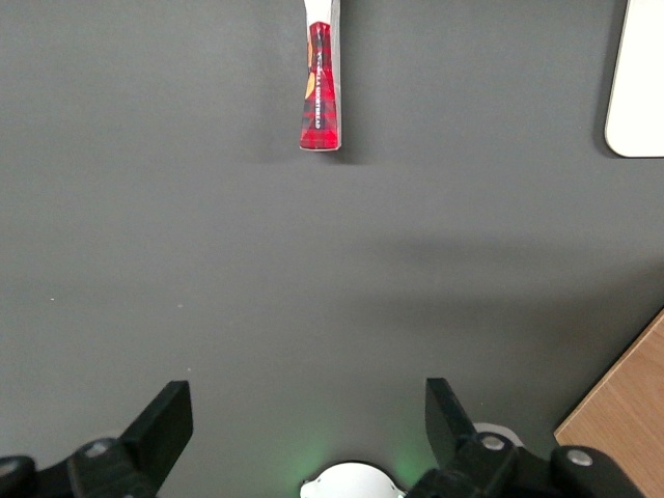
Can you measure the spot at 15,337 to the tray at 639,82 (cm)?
96.5 centimetres
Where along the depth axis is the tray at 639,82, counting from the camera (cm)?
46.2 centimetres
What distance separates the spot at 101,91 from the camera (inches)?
20.8 inches
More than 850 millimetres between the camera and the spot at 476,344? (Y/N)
N
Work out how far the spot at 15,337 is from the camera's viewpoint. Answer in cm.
66.4 centimetres
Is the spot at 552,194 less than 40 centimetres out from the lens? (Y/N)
N
